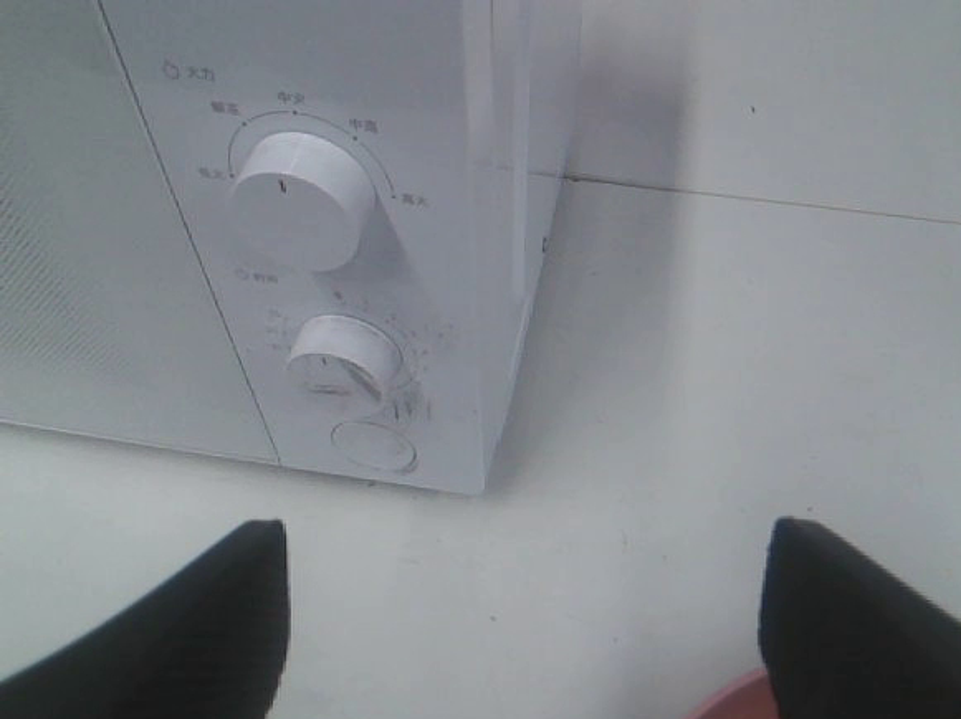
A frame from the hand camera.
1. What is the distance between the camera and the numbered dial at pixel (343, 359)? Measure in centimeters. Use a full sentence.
From the viewpoint of this photo, the numbered dial at pixel (343, 359) is 27.6 centimeters away.
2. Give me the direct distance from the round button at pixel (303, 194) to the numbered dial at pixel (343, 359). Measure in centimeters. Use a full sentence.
The distance from the round button at pixel (303, 194) to the numbered dial at pixel (343, 359) is 6.9 centimeters.
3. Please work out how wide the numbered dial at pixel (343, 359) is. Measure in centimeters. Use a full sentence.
The true width of the numbered dial at pixel (343, 359) is 3.5 centimeters.
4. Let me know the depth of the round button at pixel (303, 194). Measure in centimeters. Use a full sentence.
Looking through the camera, the round button at pixel (303, 194) is about 22.3 centimeters away.
